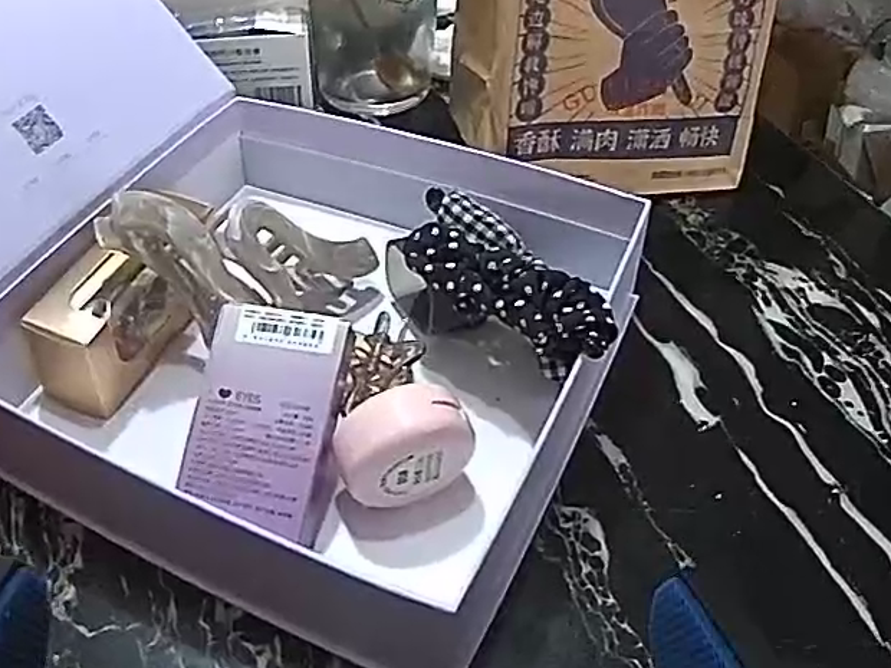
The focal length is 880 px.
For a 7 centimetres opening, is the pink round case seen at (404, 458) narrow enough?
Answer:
Yes.
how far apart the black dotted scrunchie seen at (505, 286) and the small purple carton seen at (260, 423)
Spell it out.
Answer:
Ten centimetres.
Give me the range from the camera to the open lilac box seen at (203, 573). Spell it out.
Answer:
Thirty centimetres.
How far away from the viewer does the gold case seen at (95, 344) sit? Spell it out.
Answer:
Thirty-four centimetres.
